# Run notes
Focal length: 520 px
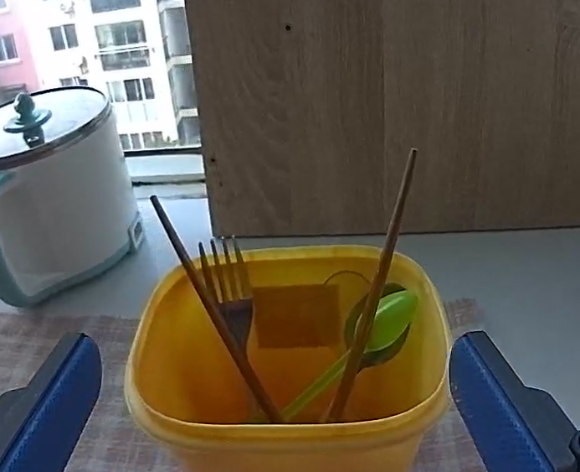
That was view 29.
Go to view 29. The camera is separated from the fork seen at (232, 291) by 10.9 inches.
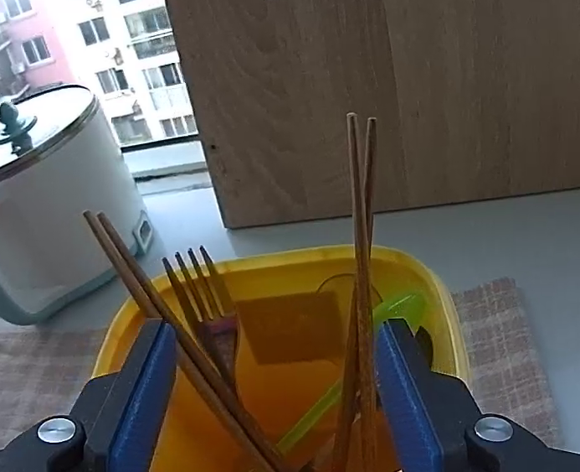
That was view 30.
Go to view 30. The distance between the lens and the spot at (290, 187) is 17.9 inches.
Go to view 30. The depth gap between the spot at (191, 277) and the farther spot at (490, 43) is 5.3 inches.
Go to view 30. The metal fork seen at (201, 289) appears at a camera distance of 9.2 inches.
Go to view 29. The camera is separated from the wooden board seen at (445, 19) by 16.0 inches.
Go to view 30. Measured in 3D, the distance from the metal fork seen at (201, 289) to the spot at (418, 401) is 6.0 inches.
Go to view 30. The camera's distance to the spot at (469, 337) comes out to 13.1 inches.
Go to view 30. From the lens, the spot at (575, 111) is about 15.2 inches away.
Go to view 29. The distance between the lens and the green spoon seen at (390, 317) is 10.2 inches.
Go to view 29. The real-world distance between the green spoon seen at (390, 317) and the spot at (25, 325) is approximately 13.3 inches.
